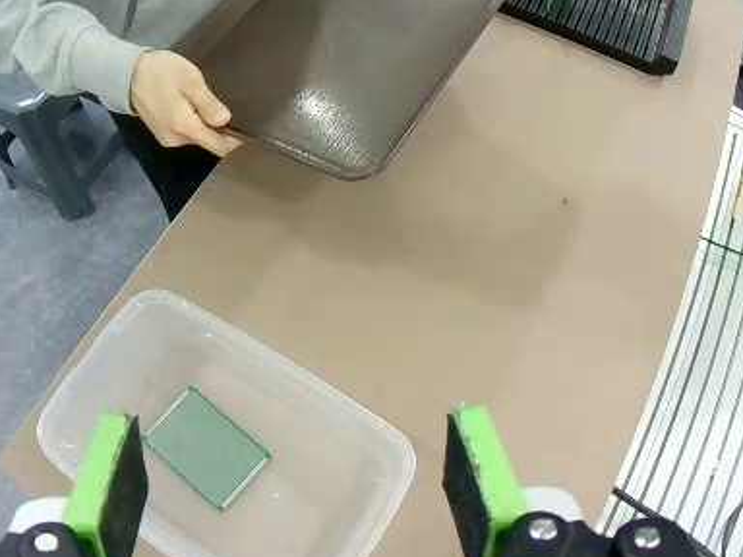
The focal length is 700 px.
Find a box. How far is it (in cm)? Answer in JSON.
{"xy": [343, 513], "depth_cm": 66.6}
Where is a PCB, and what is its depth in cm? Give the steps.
Pixel: (208, 447)
Edge pixels: (180, 476), (233, 419)
Span in the image = √((233 - 180)² + (476 - 419)²) = 78 px
Physical span ≈ 8.3 cm
Depth = focal length · physical span / span in the image = 700 · 8.3 / 78 = 74.5 cm
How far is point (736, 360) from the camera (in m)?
0.85
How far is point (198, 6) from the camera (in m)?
0.83
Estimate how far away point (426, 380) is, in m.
0.73
